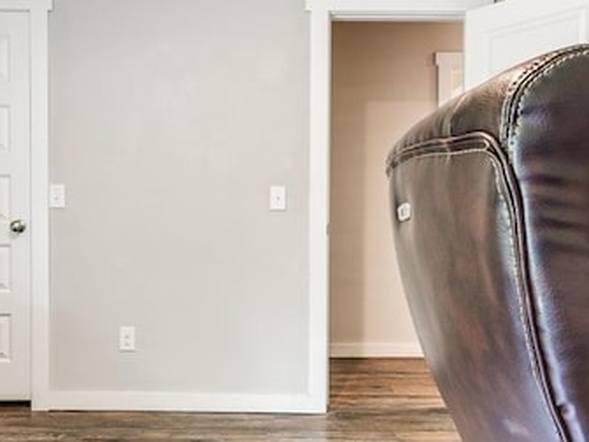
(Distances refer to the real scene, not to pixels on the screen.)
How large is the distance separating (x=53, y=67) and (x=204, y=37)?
74 cm

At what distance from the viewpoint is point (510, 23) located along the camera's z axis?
8.56 feet

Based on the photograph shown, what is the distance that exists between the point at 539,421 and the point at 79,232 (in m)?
2.80

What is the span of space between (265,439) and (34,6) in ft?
7.46

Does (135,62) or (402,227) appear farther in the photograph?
(135,62)

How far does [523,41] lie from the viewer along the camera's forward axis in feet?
8.45

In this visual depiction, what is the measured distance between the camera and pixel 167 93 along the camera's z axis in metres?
2.92

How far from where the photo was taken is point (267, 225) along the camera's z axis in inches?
116

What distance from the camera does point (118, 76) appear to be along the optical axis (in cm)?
292

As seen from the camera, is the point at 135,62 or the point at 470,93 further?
the point at 135,62

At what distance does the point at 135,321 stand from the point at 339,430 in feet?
3.60

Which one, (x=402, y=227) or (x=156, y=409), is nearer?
(x=402, y=227)

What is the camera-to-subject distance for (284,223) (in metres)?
2.94

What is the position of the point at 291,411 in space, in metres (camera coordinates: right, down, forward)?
(-0.01, 0.92, 2.94)

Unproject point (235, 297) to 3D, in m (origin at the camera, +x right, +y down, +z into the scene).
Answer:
(-0.29, 0.37, 2.96)

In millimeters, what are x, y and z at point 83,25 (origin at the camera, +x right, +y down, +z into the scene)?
(-1018, -943, 2903)

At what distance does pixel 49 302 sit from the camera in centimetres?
295

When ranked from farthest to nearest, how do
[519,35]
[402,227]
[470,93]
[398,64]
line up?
[398,64], [519,35], [402,227], [470,93]

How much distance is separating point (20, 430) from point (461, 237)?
276 centimetres

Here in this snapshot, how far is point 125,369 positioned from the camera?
297 cm

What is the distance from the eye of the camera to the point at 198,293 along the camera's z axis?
2956mm

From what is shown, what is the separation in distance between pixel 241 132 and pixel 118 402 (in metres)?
1.44

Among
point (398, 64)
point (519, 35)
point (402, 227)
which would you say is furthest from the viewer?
point (398, 64)
